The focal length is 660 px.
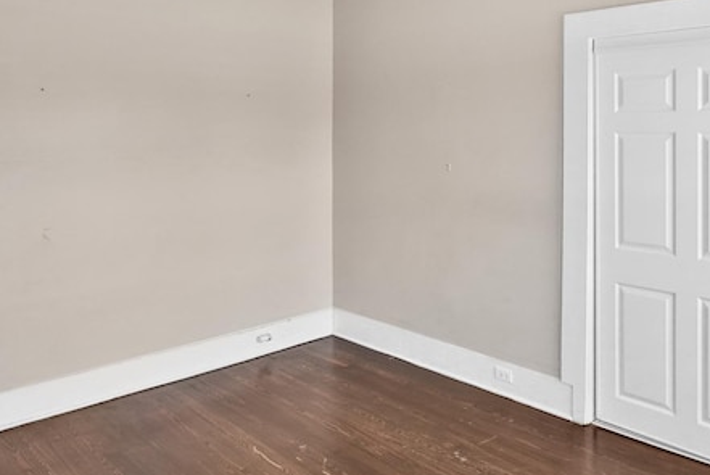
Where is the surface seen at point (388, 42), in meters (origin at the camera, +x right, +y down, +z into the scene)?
(0.23, -1.37, 4.66)

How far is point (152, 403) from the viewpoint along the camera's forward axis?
3.88 metres

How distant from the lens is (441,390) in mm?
4148

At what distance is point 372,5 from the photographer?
187 inches

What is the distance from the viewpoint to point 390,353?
4785 mm

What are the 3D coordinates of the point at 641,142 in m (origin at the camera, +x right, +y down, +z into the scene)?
(1.44, -0.48, 3.39)

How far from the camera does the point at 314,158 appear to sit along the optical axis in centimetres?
503

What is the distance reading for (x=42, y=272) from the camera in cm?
359

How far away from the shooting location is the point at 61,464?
312 cm

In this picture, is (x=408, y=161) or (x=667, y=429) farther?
(x=408, y=161)

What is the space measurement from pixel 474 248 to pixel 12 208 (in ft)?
8.91

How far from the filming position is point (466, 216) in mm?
4232

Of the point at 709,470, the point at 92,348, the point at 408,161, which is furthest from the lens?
the point at 408,161

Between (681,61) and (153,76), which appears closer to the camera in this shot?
(681,61)

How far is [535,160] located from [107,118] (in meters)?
2.51

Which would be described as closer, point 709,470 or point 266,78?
point 709,470

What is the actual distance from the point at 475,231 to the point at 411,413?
3.95ft

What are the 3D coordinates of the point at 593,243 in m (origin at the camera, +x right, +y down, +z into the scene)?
(1.29, 0.04, 3.62)

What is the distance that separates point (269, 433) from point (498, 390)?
4.81 feet

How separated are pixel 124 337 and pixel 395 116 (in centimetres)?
235

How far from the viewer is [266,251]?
475 cm

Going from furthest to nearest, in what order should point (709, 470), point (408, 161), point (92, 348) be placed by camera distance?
point (408, 161) > point (92, 348) > point (709, 470)

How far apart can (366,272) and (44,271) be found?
2.28m
